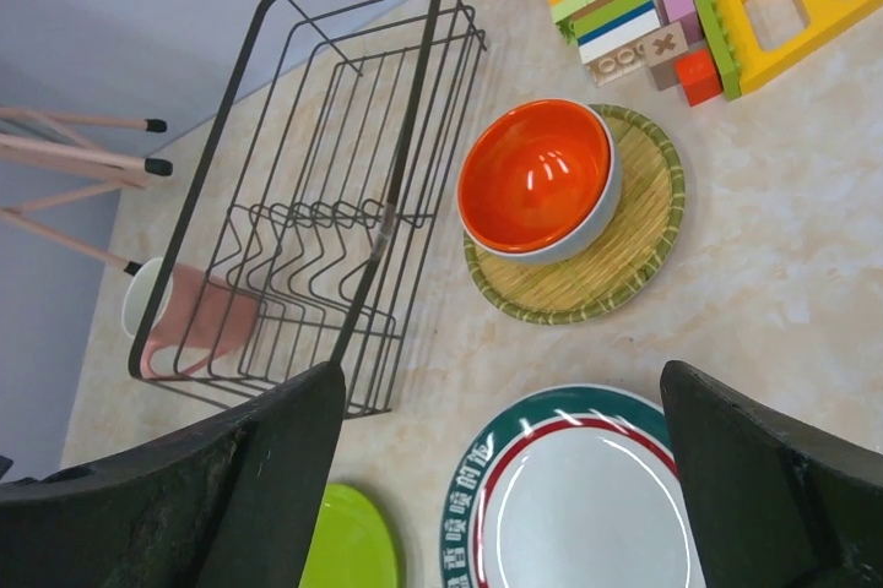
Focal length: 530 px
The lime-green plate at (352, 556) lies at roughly 42.3 cm from the camera.
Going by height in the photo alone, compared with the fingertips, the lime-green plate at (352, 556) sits lower.
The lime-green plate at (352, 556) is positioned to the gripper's left.
